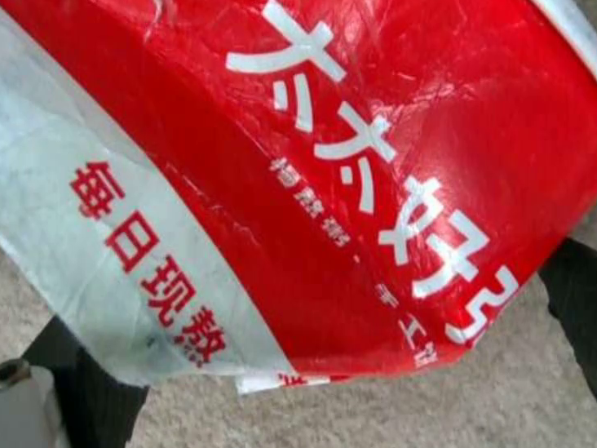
which is deeper point (95, 419) or point (196, 391)
Tell me briefly.
=> Point (196, 391) is more distant.
Looking at this photo, what's the depth of point (22, 308), in mm? No need to be exact. Tell me briefly.
=> Roughly 167 millimetres.
Report the depth value at point (371, 430). Answer in mm. No need to be exact. Tell me briefly.
=> Roughly 139 millimetres.
How far is point (420, 397) from point (371, 430), in mm? No need to be exact. Tell me briefly.
=> Roughly 20 millimetres.
What's the depth to point (420, 397), in mm? No need to be exact. Tell me briefly.
=> 131 millimetres from the camera.
When you look at this picture and think about how far things are from the camera, which would you say is nearer, point (461, 437) or point (201, 416)? Tell me briefly.
=> The closer one is point (461, 437).
